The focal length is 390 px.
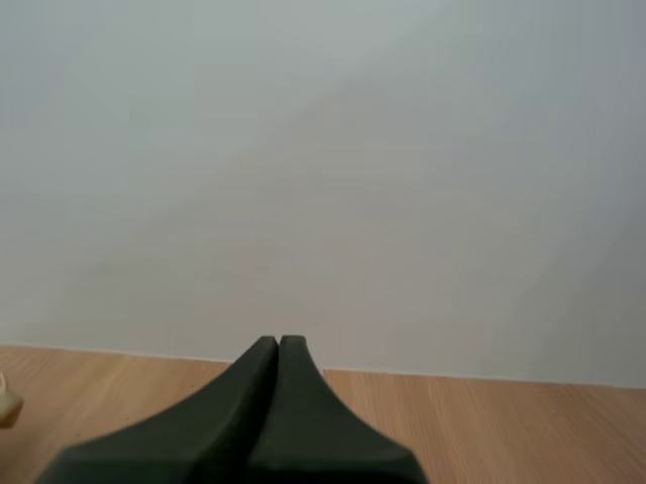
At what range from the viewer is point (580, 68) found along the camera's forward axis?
13.93 inches

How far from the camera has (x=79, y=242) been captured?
0.417 m

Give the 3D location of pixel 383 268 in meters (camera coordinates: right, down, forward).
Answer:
(0.061, 0.024, 0.414)

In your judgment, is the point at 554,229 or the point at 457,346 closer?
the point at 554,229

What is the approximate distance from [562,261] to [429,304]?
0.473 ft

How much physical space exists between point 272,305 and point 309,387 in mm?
354

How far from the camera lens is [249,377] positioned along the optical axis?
0.085 metres

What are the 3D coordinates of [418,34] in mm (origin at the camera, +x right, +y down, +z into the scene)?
(84, -191, 350)

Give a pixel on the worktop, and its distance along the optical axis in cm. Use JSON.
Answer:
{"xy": [505, 425], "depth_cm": 37.8}

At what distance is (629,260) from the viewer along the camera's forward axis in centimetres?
40.3

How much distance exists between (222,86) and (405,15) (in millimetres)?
178

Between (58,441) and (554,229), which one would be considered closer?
(58,441)

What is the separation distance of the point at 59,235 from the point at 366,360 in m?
0.363

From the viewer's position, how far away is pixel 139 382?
411 millimetres

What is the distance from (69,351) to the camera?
45.7cm

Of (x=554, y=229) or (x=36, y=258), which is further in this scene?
(x=36, y=258)

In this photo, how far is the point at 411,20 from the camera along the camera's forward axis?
1.136 ft

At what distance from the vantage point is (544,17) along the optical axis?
1.127 feet
